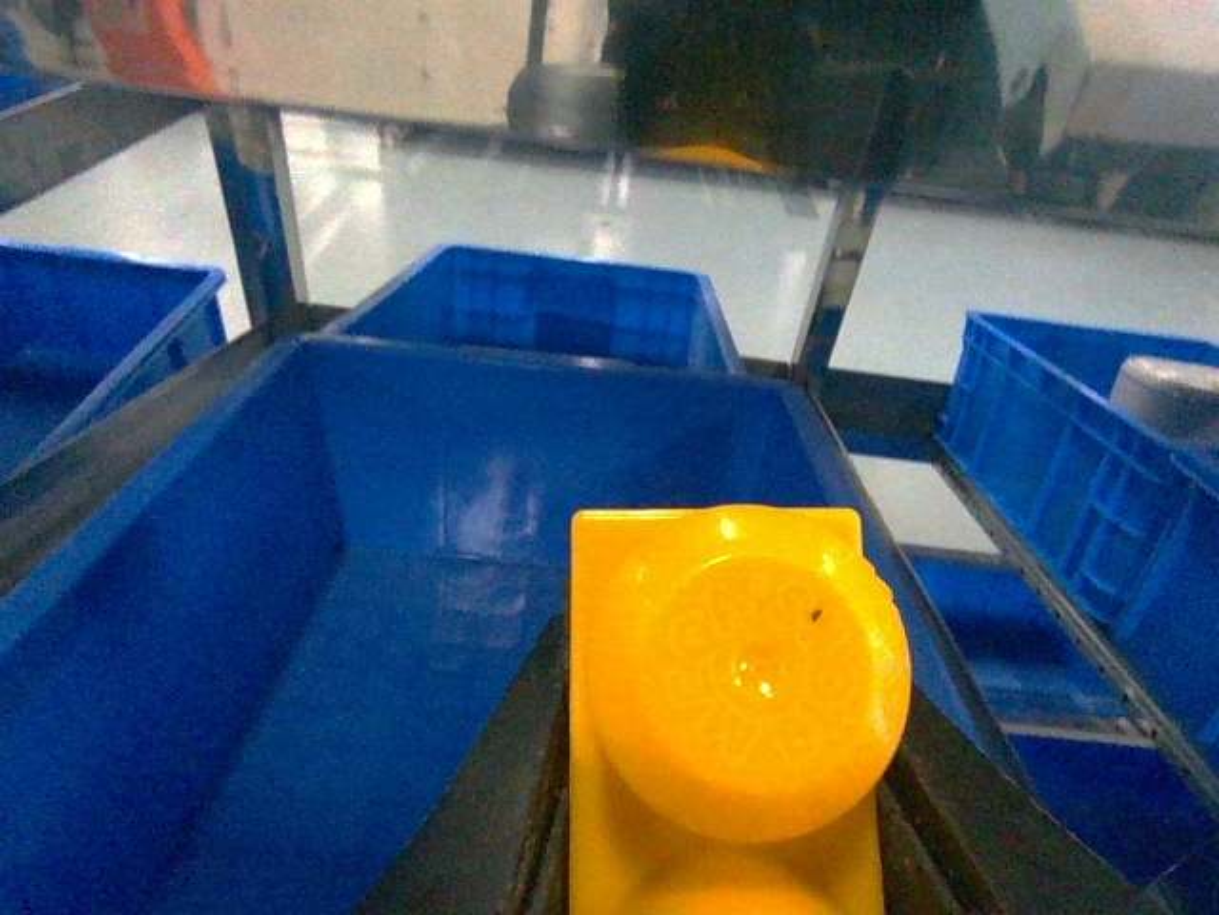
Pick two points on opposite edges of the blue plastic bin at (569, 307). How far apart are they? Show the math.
True size ~ 33.6 cm
Edges: (382, 289), (725, 322)
Size in pixels = sqrt((725 - 382)**2 + (322 - 289)**2) = 345 px
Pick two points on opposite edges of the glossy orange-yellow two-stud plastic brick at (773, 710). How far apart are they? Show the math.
True size ~ 3.0 cm
Edges: (571, 709), (904, 711)
Size in pixels = sqrt((904 - 571)**2 + (711 - 709)**2) = 333 px
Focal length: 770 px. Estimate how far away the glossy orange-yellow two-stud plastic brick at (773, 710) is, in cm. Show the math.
Distance = focal length * true size / size in pixels = 770 * 3.0 / 333 = 6.9 cm
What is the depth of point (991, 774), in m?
0.066
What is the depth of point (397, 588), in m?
0.567
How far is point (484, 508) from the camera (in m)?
0.586
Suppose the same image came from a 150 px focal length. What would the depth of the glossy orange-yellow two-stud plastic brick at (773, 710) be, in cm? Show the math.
Distance = focal length * true size / size in pixels = 150 * 3.0 / 333 = 1.4 cm
